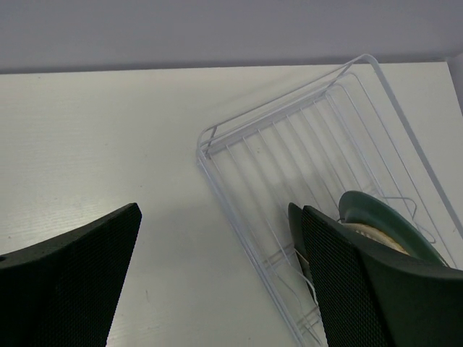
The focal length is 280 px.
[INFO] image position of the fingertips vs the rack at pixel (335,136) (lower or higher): lower
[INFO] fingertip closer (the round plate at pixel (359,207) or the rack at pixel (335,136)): the round plate
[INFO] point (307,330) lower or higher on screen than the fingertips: lower
